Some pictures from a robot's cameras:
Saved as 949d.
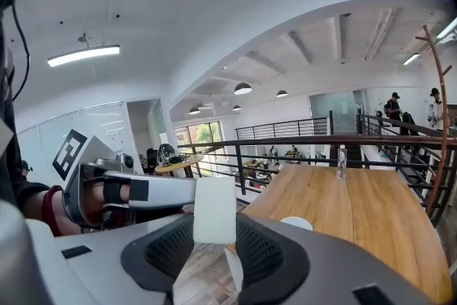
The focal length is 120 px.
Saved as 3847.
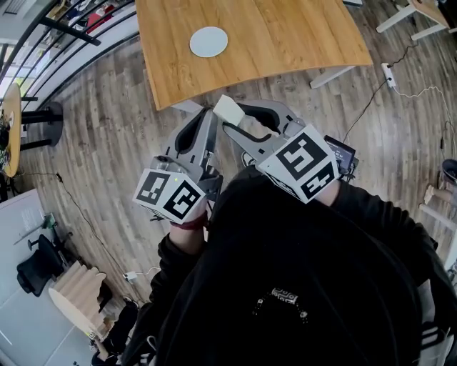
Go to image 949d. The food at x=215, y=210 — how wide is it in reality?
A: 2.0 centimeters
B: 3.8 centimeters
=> B
